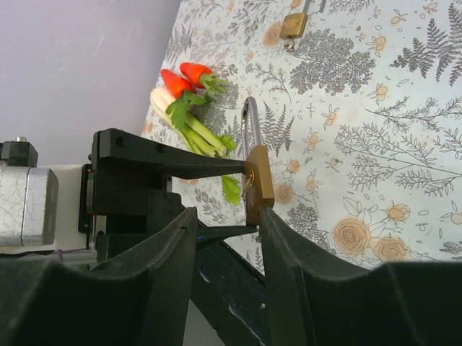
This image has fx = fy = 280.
[request] To get my fingers lined up with the smaller brass padlock seen at <294, 24>, which way and how far do I move sideways? [millimeters] Return JSON. Count right as positive.
[reply] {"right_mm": 90}
[request] How much more forward travel do the fingers need to be level with the smaller brass padlock seen at <294, 24>? [millimeters] Return JSON.
[reply] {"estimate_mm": 346}
